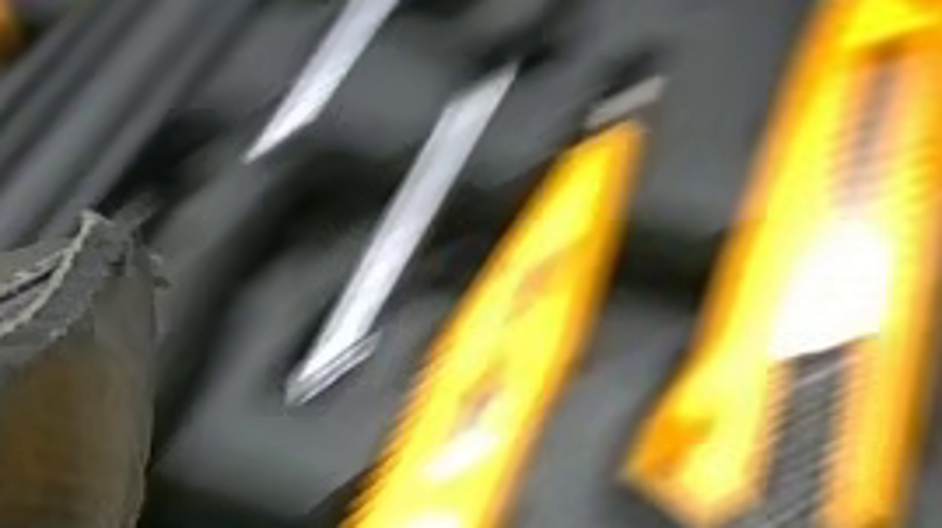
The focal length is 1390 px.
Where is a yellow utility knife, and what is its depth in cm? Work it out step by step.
Position in the image: (772, 456)
Edges: (726, 249), (939, 338)
Apparent size = √((939 - 726)² + (338 - 249)²) = 231 px
Actual size ≈ 3.7 cm
Distance from the camera = focal length × actual size / apparent size = 1390 × 3.7 / 231 = 22.3 cm
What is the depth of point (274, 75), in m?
0.242
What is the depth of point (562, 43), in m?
0.258
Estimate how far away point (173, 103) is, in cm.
23.4
